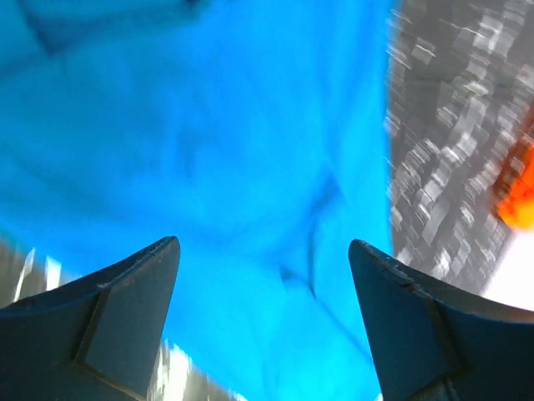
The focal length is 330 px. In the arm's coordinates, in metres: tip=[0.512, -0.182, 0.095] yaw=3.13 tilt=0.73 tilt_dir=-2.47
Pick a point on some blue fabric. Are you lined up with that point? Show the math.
Blue fabric: at (221, 129)
Where the gripper would land if it went straight down: (193, 189)
Offset right in the picture ~ 0.021 m
Offset up in the picture ~ 0.036 m
Picture right, in the arm's axes = (cos(yaw), sin(yaw)) = (cos(3.13), sin(3.13)) = (-1.000, 0.012)
Picture up, in the arm's axes = (-sin(yaw), cos(yaw)) = (-0.012, -1.000)
Move = offset right * picture right + offset up * picture up = 0.021 * (-1.000, 0.012) + 0.036 * (-0.012, -1.000) = (-0.021, -0.036) m
Target = tip + move = (0.512, -0.182) + (-0.021, -0.036) = (0.491, -0.218) m
Distance to move = sqrt((-0.021)**2 + (-0.036)**2) = 0.042 m
Lined up (within 0.02 m)? 0.042 >= 0.02, so no
